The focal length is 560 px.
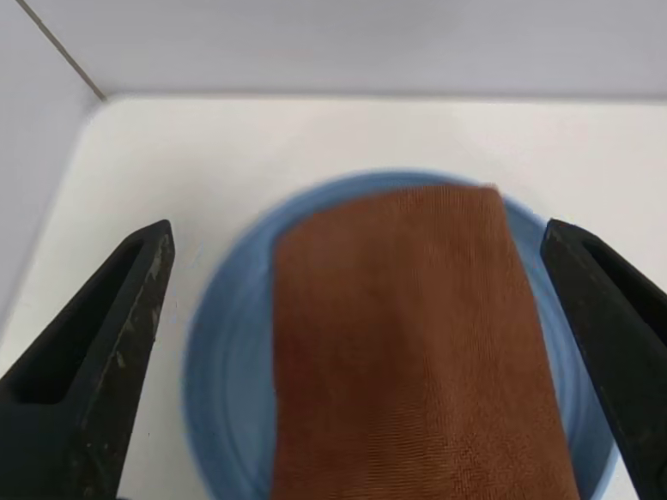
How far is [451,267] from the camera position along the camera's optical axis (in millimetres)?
245

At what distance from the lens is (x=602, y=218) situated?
0.981 ft

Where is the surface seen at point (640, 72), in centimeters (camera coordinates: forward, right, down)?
(30.8, 16.8, -9.7)

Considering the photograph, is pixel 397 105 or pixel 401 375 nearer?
pixel 401 375

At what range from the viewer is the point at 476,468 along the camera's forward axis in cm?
20.6

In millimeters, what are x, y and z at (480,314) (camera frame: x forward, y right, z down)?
(236, 62, 27)

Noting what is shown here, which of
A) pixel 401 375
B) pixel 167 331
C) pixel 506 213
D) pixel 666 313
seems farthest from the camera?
pixel 167 331

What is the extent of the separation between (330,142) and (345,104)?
31 mm

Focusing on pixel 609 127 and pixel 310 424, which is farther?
pixel 609 127

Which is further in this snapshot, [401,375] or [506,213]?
[506,213]

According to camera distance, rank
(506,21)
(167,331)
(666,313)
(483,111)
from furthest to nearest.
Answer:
(483,111), (167,331), (506,21), (666,313)

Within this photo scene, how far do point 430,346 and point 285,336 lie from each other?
67 mm

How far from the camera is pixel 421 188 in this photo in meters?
0.262

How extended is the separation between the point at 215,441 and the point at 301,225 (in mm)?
112

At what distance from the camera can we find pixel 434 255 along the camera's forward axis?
0.247 m

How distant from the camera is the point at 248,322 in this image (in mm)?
294

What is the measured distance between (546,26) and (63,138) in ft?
1.034

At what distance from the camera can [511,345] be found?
0.232 meters

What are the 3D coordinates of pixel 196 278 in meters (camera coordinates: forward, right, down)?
(0.327, -0.082, 0.017)

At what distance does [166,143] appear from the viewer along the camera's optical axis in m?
0.375

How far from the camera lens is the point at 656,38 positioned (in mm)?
286

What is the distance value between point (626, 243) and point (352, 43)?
0.607ft

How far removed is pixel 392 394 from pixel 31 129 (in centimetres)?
28.9
